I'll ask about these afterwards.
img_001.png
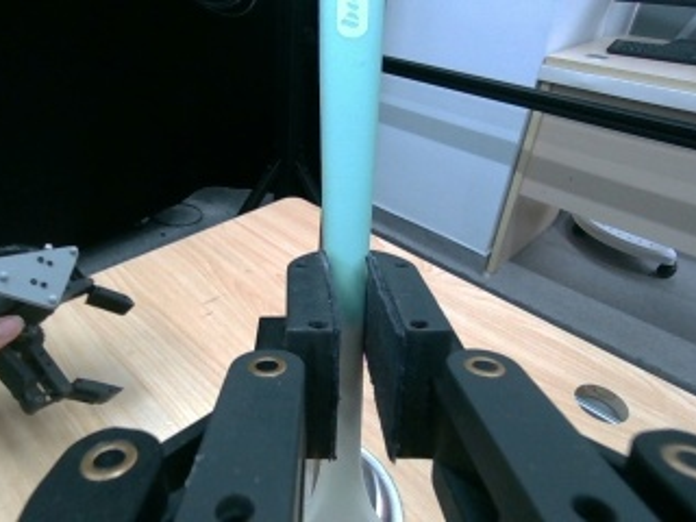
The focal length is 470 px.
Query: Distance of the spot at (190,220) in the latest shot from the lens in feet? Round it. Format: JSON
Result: {"answer_ft": 6}
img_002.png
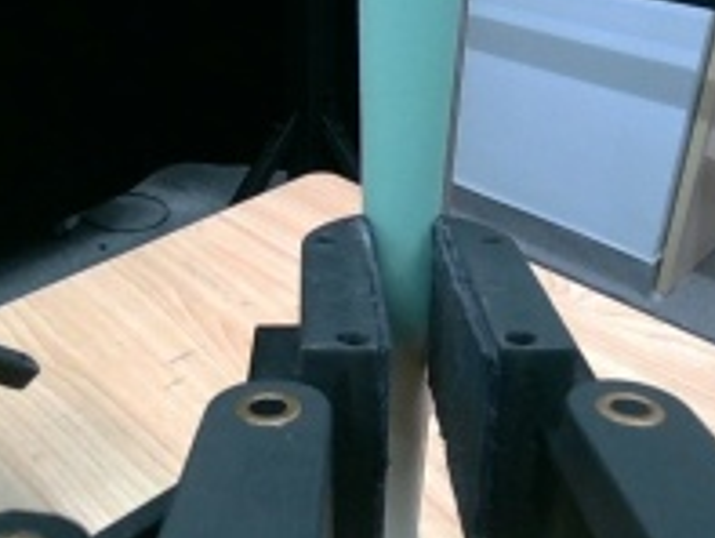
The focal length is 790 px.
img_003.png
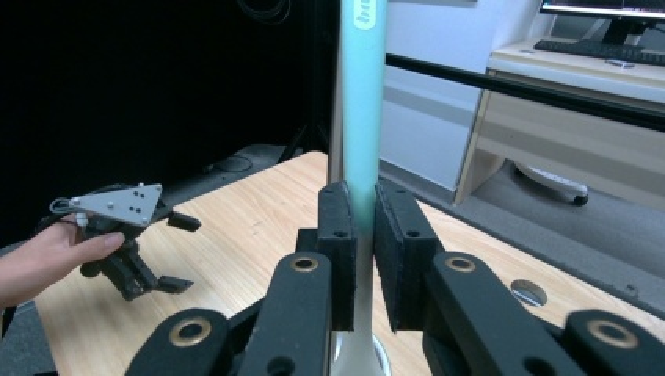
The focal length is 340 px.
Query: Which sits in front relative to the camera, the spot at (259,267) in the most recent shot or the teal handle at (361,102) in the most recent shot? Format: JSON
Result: {"answer": "teal handle at (361,102) in the most recent shot"}
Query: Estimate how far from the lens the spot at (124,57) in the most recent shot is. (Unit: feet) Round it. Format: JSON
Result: {"answer_ft": 4}
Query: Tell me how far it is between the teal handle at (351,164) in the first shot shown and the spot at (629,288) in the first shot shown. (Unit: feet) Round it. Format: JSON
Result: {"answer_ft": 6}
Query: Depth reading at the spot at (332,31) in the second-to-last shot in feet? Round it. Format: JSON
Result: {"answer_ft": 6}
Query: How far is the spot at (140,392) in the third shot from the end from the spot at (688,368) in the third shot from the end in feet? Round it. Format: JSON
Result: {"answer_ft": 5}
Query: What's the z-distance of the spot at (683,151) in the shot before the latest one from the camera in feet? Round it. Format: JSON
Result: {"answer_ft": 5}
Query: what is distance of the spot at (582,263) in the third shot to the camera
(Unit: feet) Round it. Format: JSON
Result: {"answer_ft": 5}
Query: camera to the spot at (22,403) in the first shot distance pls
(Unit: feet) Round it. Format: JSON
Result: {"answer_ft": 1}
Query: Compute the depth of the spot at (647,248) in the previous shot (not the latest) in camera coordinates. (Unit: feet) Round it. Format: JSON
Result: {"answer_ft": 5}
